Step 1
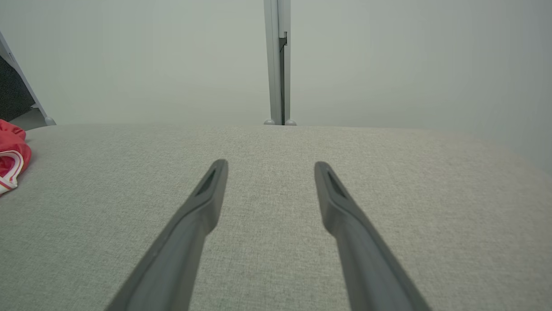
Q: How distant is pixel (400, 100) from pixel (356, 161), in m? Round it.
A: Around 0.43 m, point to point.
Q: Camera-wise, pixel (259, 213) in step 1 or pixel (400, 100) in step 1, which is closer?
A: The closer one is pixel (259, 213) in step 1.
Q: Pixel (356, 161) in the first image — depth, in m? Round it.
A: Its depth is about 0.31 m.
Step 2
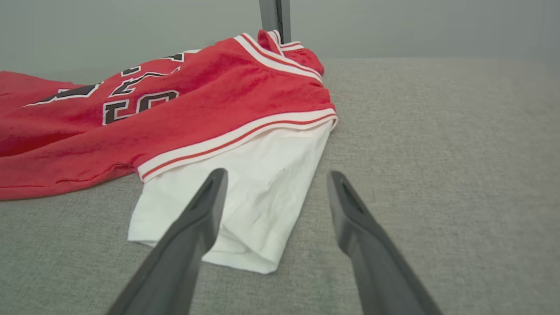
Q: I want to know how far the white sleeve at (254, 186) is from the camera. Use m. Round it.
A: I'd estimate 0.15 m.
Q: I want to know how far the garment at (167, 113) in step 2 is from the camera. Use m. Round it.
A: Roughly 0.21 m from the viewpoint.
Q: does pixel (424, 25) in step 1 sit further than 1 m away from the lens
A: No.
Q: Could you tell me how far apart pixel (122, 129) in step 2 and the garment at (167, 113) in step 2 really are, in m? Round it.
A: Roughly 0.04 m.
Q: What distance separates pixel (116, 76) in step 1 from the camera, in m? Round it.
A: 0.74 m, roughly.
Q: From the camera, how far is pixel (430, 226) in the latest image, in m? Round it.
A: Roughly 0.15 m from the viewpoint.
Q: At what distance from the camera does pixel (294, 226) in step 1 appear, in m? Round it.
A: 0.22 m from the camera.
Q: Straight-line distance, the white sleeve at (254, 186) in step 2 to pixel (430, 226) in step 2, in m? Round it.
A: Best guess: 0.11 m.
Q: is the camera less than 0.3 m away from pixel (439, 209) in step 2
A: Yes.
